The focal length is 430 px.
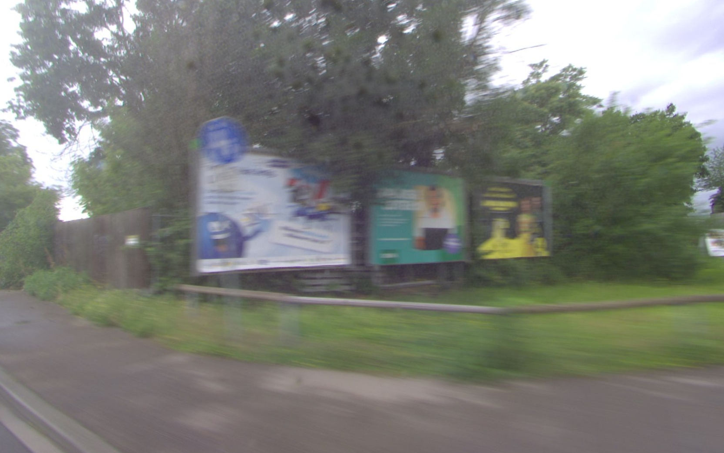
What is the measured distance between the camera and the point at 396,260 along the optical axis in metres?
11.6

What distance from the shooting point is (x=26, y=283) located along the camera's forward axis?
477 inches

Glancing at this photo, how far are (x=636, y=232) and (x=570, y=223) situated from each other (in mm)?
2417

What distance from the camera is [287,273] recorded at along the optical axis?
9.90m

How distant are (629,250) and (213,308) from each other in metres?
13.2

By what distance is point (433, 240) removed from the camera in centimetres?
1248

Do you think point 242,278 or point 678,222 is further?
point 678,222

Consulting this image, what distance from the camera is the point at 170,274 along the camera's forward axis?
8706 millimetres

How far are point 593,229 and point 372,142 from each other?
9.66 meters

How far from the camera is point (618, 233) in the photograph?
14038mm

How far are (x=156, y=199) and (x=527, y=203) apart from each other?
11.7 metres

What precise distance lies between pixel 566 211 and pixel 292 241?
10.8m

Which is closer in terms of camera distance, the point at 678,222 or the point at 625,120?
the point at 678,222

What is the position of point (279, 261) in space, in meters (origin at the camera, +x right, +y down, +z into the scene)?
(-1.88, 0.77, 9.68)

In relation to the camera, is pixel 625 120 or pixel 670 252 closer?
pixel 670 252

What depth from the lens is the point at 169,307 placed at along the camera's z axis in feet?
23.1

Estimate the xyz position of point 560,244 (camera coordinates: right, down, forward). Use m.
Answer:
(7.93, 0.71, 17.00)

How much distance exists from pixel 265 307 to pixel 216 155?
14.6 feet

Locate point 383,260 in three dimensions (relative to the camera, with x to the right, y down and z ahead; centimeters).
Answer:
(56, 86, 1137)

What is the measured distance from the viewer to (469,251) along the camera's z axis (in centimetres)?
1317

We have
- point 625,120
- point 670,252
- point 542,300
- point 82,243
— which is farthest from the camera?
point 625,120

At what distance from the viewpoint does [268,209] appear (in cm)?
956

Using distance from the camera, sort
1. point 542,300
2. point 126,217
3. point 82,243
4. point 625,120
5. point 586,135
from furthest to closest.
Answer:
1. point 586,135
2. point 625,120
3. point 82,243
4. point 542,300
5. point 126,217
